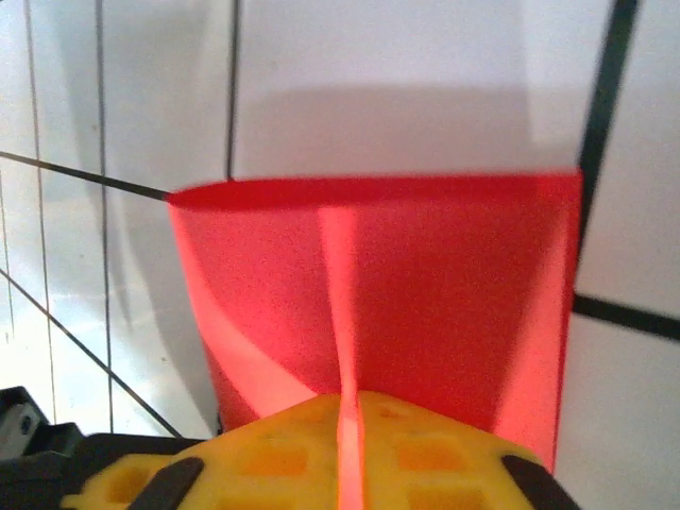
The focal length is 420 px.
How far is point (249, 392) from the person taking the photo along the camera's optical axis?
12.6 centimetres

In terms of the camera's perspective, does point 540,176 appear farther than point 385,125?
No

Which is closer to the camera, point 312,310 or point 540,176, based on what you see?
point 540,176

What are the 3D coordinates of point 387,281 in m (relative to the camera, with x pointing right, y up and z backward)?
(0.010, -0.004, -0.085)

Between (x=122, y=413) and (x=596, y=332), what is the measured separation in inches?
8.76

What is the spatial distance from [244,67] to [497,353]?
0.339 feet

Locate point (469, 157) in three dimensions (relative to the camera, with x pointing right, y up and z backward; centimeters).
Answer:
(2.5, 2.0, -8.2)

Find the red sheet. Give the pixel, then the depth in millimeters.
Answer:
(435,287), 80 millimeters

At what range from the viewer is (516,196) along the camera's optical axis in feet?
0.232

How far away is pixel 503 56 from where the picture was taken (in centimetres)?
7.6

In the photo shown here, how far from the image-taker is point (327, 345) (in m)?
0.100

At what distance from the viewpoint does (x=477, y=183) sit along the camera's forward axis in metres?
0.078

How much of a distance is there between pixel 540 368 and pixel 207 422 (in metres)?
0.128

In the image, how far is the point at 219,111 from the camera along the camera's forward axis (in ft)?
0.435

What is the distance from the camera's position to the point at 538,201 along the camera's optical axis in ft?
0.225

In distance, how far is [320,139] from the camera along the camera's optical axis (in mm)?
106

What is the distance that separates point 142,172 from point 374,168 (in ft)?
0.381

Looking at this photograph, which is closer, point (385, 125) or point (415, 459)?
point (415, 459)
